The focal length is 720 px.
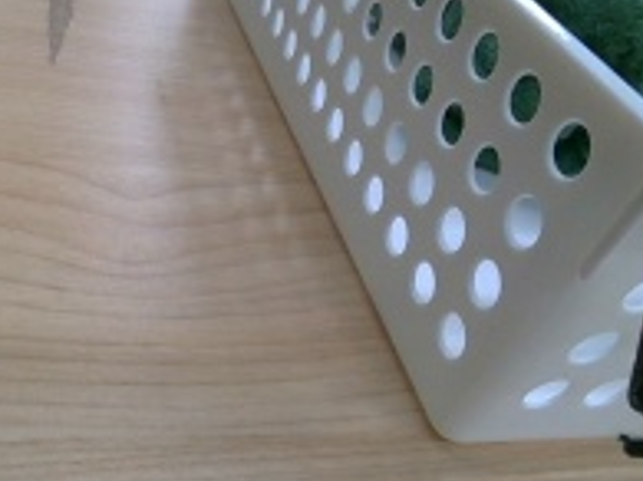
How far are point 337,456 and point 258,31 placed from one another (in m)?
0.166

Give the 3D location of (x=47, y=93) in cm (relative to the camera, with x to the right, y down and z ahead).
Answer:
(-8.2, -4.4, 20.4)

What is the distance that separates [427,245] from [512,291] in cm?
2.9

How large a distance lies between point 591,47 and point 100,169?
0.464 feet

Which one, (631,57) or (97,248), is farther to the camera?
(631,57)

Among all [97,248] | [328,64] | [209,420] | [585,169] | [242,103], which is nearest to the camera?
[585,169]

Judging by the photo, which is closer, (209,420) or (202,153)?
(209,420)

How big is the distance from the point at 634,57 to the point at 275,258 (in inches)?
4.51

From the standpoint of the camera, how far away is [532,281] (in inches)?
5.07

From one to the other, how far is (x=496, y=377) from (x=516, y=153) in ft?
0.138

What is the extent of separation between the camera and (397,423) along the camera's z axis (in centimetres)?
15.6

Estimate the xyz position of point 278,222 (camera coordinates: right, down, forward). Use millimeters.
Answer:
(-12, -5, 194)

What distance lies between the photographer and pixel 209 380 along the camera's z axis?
14.7 cm

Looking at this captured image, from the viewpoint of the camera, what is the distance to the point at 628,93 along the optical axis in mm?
113

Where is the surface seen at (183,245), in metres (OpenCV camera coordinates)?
(-0.035, 0.001, 0.175)

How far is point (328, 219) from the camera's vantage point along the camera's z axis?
20.4cm

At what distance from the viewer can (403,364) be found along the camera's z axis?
0.550 feet

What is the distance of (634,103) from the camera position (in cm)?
11.0

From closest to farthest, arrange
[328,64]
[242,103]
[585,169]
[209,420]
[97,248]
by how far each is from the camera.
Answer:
[585,169] → [209,420] → [97,248] → [328,64] → [242,103]

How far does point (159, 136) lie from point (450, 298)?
0.101 meters

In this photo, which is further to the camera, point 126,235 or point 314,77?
point 314,77

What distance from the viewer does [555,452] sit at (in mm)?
166

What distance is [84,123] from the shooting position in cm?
19.9
